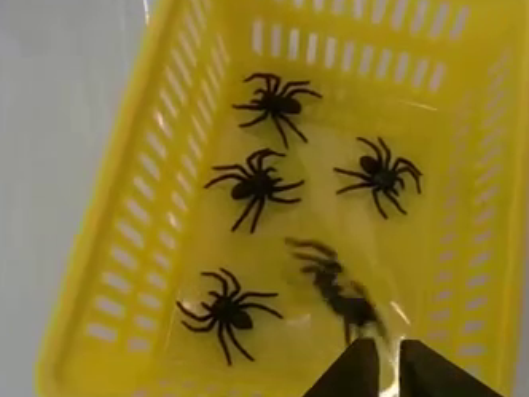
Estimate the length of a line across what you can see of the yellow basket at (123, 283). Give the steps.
Actual span ≈ 11.3 cm
Edges: (93, 194), (524, 219)
Span in the image = sqrt((524 - 93)^2 + (219 - 194)^2) = 432 px
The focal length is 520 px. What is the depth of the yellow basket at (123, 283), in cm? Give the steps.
Depth = focal length * actual span / span in the image = 520 * 11.3 / 432 = 13.6 cm
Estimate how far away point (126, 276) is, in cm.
14.5
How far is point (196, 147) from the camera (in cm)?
18.0
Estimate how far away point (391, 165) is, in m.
0.20
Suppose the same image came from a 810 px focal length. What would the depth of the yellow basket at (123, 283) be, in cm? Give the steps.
Depth = focal length * actual span / span in the image = 810 * 11.3 / 432 = 21.2 cm
